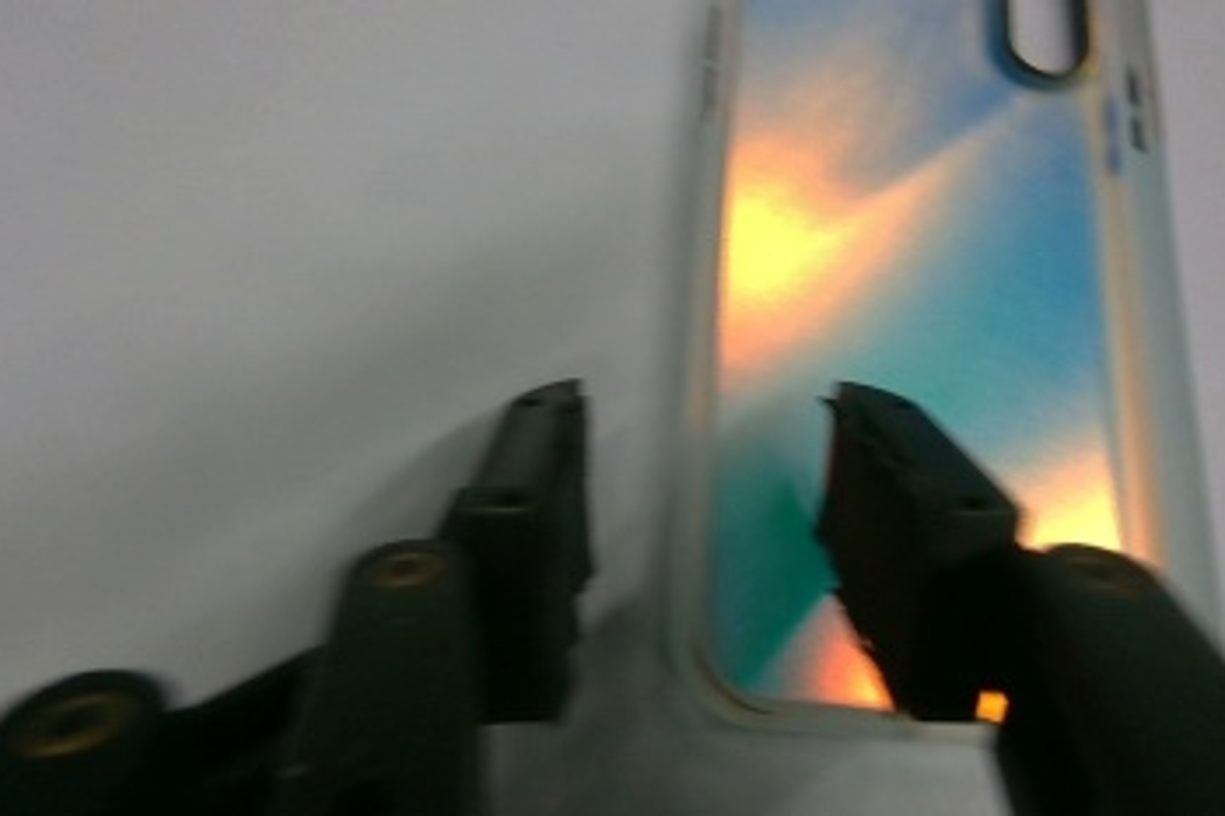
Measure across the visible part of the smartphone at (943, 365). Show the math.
Physical size ~ 8.2 cm
Opposite edges: (687, 365), (1184, 365)
Size in pixels = 1184 - 687 = 497 px
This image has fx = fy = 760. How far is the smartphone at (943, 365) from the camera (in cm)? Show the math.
Distance from the camera = focal length * physical size / size in pixels = 760 * 8.2 / 497 = 12.5 cm
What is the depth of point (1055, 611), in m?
0.062
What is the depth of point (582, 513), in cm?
9.1
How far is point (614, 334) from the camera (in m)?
0.120
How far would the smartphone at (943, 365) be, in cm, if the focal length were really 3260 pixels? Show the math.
Distance from the camera = focal length * physical size / size in pixels = 3260 * 8.2 / 497 = 53.8 cm
